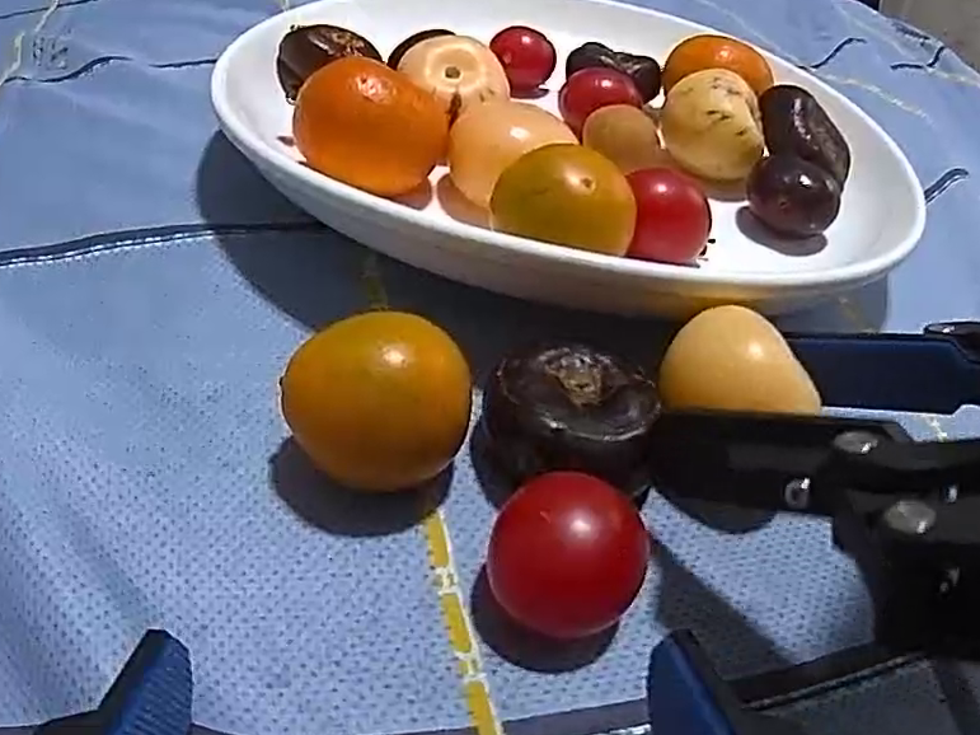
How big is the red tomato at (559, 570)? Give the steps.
True size ≈ 3.2 cm
Edges: (528, 634), (604, 481)
Size in the image = √((604 - 528)² + (634 - 481)²) = 171 px
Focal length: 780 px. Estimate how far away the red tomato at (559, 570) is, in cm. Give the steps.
Depth = focal length × true size / size in the image = 780 × 3.2 / 171 = 14.6 cm
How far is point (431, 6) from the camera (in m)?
0.32
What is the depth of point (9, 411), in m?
0.18
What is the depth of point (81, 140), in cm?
27.6
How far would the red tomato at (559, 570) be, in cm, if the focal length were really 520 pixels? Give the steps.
Depth = focal length × true size / size in the image = 520 × 3.2 / 171 = 9.7 cm
